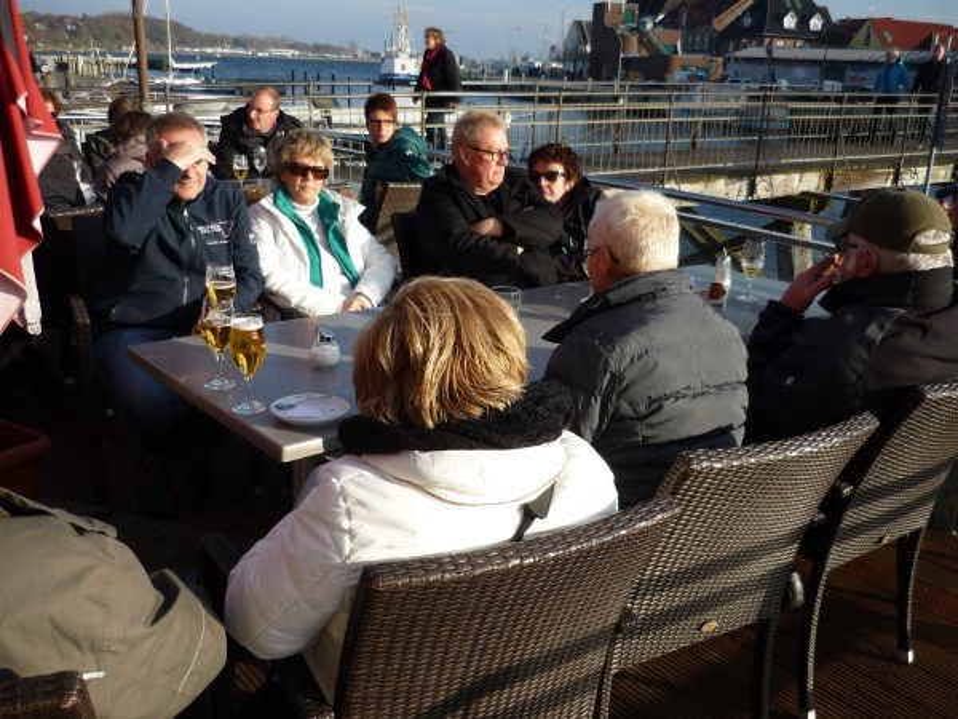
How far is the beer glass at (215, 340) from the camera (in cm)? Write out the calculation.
Edge pixels: (213, 303), (218, 391)
True size: about 22.4 cm
Size in the image = sqrt((218 - 213)^2 + (391 - 303)^2) = 88 px
Focal length: about 890 px
Depth = focal length * true size / size in the image = 890 * 22.4 / 88 = 226.5 cm
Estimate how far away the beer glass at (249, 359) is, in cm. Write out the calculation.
Edge pixels: (246, 315), (246, 415)
True size: about 24.5 cm
Size in the image = 415 - 315 = 100 px
Depth = focal length * true size / size in the image = 890 * 24.5 / 100 = 218.1 cm
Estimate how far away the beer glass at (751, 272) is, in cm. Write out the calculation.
Edge pixels: (754, 239), (749, 302)
True size: about 23.9 cm
Size in the image = sqrt((754 - 749)^2 + (302 - 239)^2) = 63 px
Depth = focal length * true size / size in the image = 890 * 23.9 / 63 = 337.6 cm
